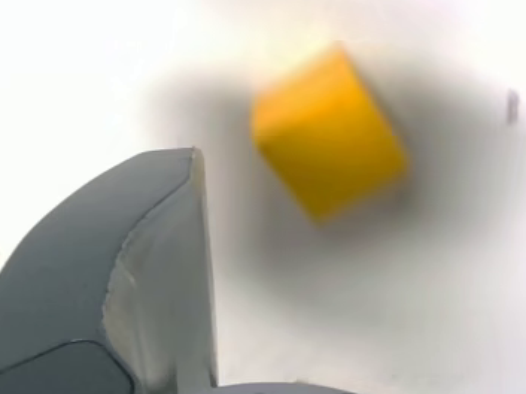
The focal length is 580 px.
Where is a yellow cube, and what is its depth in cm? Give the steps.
Location: (330, 135)
Edge pixels: (273, 171), (378, 103)
Span in pixels = sqrt((378 - 273)^2 + (171 - 103)^2) = 125 px
True span ≈ 4.1 cm
Depth = focal length * true span / span in pixels = 580 * 4.1 / 125 = 19.0 cm
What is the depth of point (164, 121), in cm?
23.9
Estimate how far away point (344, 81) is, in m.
0.191
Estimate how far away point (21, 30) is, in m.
0.225
